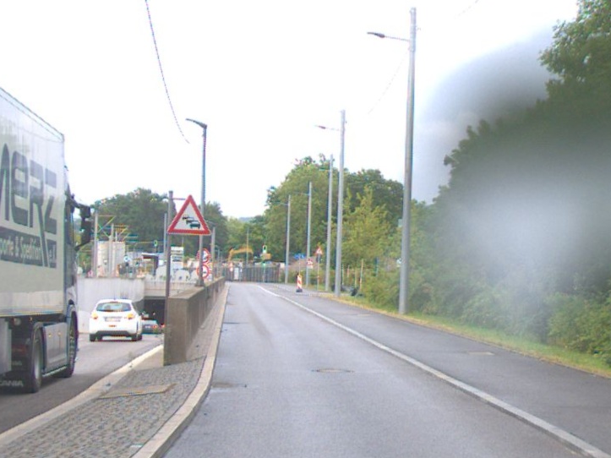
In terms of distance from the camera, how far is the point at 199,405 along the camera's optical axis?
53.4ft

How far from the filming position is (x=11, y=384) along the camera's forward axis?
65.6 feet

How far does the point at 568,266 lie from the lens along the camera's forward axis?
1706 inches

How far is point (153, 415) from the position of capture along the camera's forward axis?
15.1 metres

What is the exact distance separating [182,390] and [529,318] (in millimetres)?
18583

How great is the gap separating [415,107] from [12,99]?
33.6 meters

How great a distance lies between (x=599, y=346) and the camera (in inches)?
1097

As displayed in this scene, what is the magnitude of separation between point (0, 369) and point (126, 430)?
5.22 m

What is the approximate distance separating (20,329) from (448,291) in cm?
2875

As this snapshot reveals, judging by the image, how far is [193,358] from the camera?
25.5 meters

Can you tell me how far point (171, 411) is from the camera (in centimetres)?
1566

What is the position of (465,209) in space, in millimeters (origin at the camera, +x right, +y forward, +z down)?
(7538, 63946, -851)

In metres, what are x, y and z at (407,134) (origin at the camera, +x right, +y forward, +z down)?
(3.85, 51.33, -3.38)

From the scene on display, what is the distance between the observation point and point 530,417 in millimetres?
15155

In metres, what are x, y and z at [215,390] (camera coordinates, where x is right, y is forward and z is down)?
(-1.24, 18.93, 2.12)

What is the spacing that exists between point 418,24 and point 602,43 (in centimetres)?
1825

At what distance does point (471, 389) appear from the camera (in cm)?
1901
